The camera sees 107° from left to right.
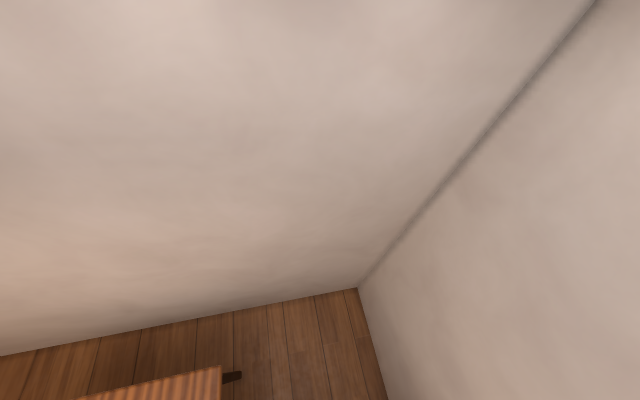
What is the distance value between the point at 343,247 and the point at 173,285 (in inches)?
36.69

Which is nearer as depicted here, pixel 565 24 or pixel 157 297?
pixel 565 24

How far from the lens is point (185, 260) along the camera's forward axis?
1.06 m

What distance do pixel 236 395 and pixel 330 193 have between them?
5.966 ft

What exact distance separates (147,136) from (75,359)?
91.42 inches

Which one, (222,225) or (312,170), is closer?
(312,170)

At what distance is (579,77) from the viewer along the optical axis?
0.51 meters

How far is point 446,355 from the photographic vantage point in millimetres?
1067

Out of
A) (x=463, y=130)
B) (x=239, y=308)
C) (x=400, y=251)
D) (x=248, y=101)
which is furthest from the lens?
(x=239, y=308)

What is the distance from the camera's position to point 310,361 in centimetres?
190.6

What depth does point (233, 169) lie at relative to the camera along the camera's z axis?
659mm

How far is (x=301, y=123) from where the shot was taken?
57.7cm

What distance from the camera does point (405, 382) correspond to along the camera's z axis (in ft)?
4.92

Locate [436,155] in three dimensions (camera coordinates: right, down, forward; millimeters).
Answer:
(384, -147, 794)

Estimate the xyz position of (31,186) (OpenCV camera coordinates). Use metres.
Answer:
(-0.684, -0.032, 0.571)

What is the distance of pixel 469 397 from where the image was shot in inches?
37.62

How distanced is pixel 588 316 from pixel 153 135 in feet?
3.45

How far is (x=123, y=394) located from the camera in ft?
3.68

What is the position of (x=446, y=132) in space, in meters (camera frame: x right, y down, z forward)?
(0.373, -0.199, 0.710)

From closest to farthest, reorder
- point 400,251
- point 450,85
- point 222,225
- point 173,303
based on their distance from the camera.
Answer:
point 450,85 → point 222,225 → point 400,251 → point 173,303

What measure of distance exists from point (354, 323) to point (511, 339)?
1.52m

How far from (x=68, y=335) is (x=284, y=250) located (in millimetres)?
1769

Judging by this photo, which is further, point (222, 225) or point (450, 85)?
point (222, 225)
